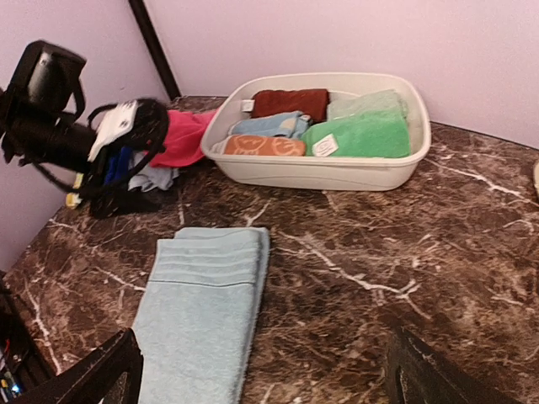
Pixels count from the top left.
Projected onto the approach axis, the distance from the fingertips to the yellow-green cloth at (375,134) comes to 310 mm.
To grasp the yellow-green cloth at (375,134), the jaws have to slide right.
To bring the jaws onto the yellow-green cloth at (375,134) vertically in the wrist view, the gripper should travel 14 mm up.
